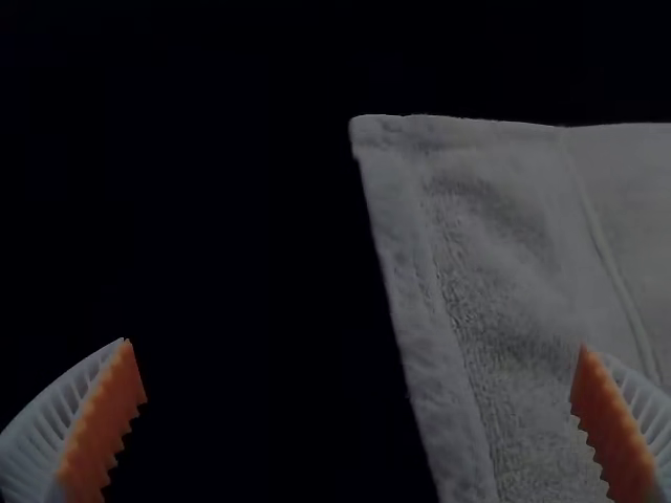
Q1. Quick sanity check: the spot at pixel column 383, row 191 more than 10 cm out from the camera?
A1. yes

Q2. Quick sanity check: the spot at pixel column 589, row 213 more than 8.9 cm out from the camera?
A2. yes

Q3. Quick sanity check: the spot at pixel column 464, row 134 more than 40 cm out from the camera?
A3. no

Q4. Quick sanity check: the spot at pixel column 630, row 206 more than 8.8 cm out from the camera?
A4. yes

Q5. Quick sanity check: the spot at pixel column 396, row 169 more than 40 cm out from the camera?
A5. no

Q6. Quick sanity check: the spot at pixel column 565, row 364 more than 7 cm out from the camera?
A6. yes

